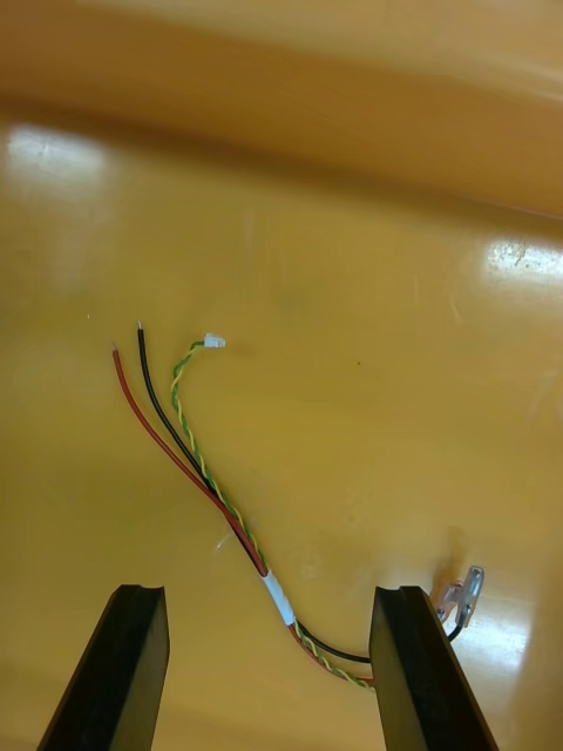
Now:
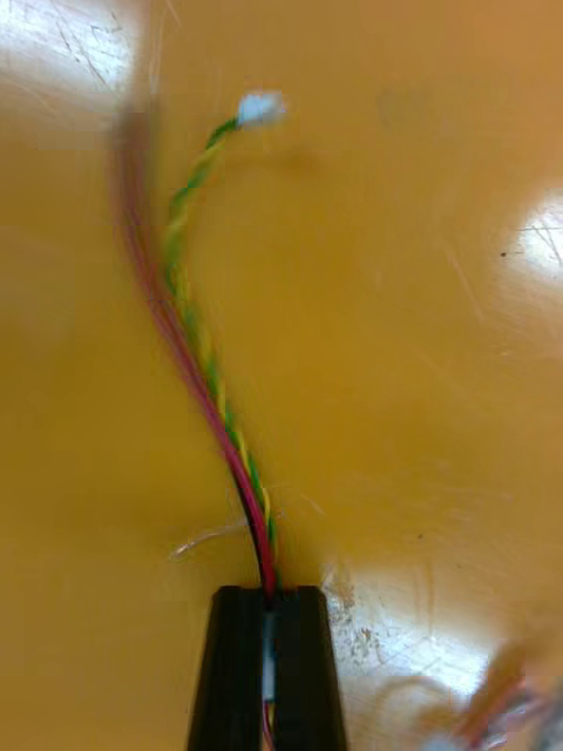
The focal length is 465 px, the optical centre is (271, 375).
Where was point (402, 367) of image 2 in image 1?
[320, 429]
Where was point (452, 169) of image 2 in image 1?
[323, 328]
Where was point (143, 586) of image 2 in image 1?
[203, 570]
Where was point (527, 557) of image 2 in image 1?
[415, 522]
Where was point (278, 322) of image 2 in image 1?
[250, 416]
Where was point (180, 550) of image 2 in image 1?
[220, 547]
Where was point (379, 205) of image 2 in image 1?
[290, 351]
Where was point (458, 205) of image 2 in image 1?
[330, 344]
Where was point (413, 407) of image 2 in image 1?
[331, 449]
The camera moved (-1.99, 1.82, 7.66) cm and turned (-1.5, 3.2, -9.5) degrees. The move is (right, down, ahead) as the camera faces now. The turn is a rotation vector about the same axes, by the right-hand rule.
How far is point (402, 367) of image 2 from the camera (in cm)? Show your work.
Match in image 1: (320, 429)
Lens distortion: small
With the camera's turn undone = (320, 429) rotated by (1.5, -3.2, 9.5) degrees = (285, 422)
Shift in x = 285 - 402 = -117 px
Pixels from centre = 285 - 271 = 14 px
Depth = (focal length × move right - pixels from centre × move ahead) / shift = (465 × (-1.99) - 14 × 7.66) / (-117) = (-925.35 - 107.24) / (-117) = -1032.59 / (-117) = 8.8 cm
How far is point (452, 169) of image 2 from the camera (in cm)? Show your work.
Match in image 1: (323, 328)
Lens distortion: small
With the camera's turn undone = (323, 328) rotated by (1.5, -3.2, 9.5) degrees = (305, 323)
Shift in y = 323 - 169 = 154 px
Pixels from centre = 323 - 375 = -52 px
Depth = (focal length × move down - pixels from centre × move ahead) / shift = (465 × 1.82 - (-52) × 7.66) / 154 = (846.3 - (-398.32)) / 154 = 1244.62 / 154 = 8.1 cm
